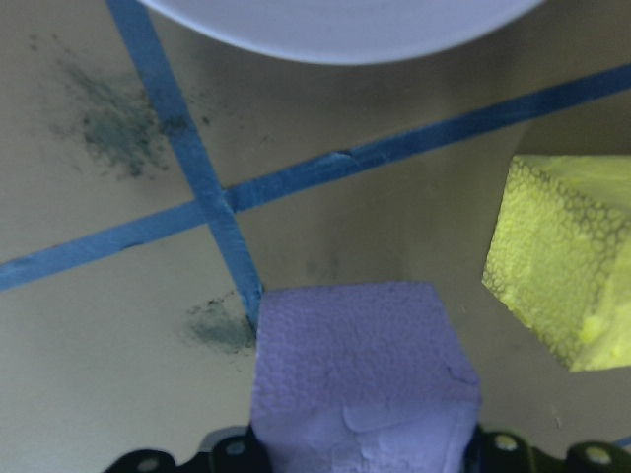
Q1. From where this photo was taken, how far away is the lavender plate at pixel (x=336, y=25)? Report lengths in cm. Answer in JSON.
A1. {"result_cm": 12.8}

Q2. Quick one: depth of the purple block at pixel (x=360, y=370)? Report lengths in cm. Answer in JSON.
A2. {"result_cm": 12.2}

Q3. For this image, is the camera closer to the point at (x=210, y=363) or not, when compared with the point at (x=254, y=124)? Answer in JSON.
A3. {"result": false}

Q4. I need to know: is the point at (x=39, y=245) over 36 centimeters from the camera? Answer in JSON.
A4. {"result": false}

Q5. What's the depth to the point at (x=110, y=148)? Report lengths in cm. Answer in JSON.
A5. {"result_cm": 15.0}

